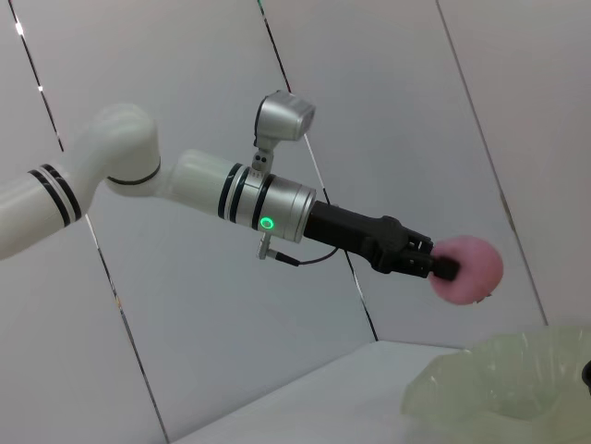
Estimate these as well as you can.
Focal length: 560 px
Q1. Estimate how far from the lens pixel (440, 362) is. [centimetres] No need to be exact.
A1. 64 cm

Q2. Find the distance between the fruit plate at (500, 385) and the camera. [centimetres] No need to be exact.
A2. 61 cm

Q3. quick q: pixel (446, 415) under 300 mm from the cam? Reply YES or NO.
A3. NO

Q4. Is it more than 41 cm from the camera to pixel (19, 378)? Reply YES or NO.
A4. YES

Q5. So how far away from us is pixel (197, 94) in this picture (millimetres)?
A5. 954 mm

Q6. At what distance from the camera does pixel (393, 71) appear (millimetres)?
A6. 774 mm

